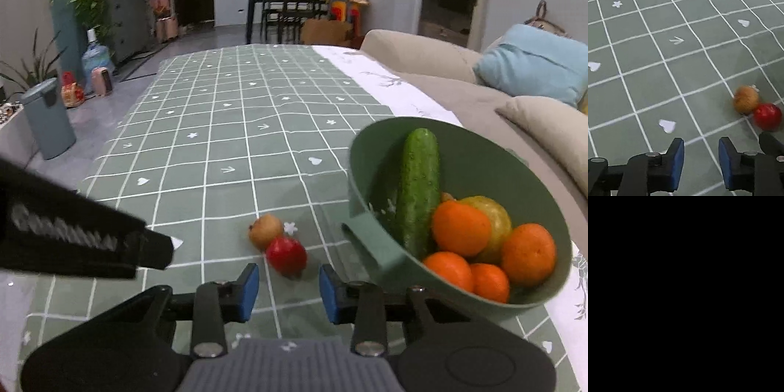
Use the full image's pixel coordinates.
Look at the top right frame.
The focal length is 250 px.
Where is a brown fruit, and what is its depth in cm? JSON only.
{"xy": [746, 99], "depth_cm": 23.4}
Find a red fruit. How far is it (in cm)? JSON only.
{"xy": [768, 117], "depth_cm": 22.7}
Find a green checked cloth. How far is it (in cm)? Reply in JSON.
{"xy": [640, 11], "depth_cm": 31.0}
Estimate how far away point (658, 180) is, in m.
0.099
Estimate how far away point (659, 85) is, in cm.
25.4
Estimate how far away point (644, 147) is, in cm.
21.7
